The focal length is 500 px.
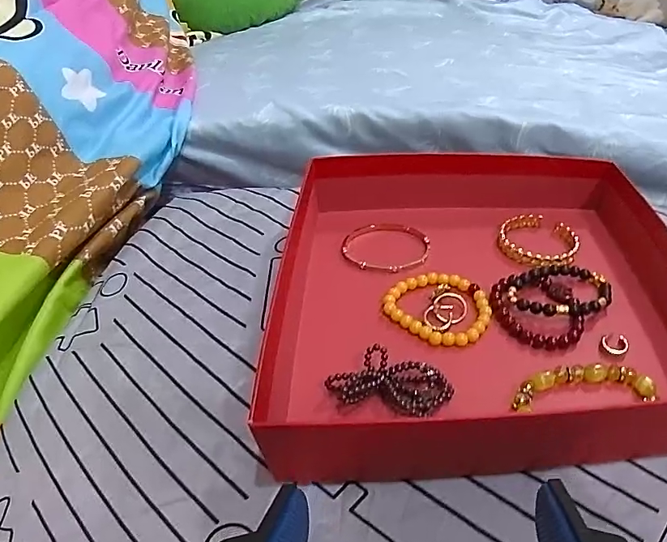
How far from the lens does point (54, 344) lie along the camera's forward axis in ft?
1.04

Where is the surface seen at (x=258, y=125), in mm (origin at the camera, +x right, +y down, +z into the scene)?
(-80, -153, 502)

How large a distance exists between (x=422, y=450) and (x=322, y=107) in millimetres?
395

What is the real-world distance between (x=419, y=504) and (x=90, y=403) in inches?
7.89

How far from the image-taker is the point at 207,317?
1.042 ft

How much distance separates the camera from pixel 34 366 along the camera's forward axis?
1.006ft

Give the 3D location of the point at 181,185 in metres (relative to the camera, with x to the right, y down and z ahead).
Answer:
(-0.170, -0.099, 0.538)

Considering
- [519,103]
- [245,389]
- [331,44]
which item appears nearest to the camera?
[245,389]

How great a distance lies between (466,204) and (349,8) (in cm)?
81.9

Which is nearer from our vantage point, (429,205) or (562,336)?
(562,336)

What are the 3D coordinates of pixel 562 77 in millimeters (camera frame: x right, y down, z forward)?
(291, -274, 586)

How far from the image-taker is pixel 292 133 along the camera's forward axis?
1.634 ft

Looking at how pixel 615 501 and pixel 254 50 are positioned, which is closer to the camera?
pixel 615 501

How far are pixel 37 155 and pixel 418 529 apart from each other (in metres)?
0.45

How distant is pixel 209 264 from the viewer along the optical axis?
36.6 centimetres

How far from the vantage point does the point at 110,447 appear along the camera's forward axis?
0.794ft

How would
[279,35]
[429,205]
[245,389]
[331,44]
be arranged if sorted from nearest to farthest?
[245,389] → [429,205] → [331,44] → [279,35]

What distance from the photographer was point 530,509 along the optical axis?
189 mm

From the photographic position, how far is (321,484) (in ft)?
0.71

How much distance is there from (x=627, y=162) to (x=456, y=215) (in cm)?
22.1

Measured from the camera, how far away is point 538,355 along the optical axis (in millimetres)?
260

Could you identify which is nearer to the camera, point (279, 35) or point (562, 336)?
point (562, 336)
